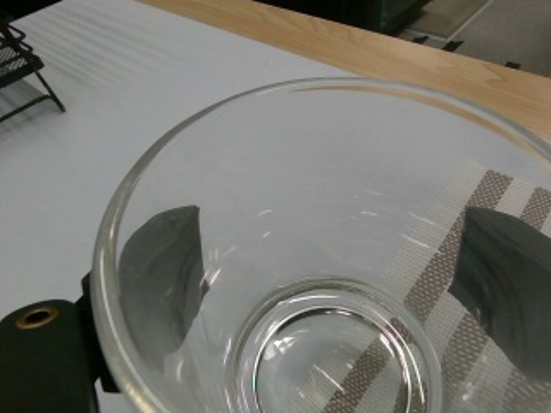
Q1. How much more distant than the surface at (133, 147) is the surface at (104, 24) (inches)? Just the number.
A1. 5

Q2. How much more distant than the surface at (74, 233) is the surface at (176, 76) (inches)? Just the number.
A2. 4

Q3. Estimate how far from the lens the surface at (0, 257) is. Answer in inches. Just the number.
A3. 8

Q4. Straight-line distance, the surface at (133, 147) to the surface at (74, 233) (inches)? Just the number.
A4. 3

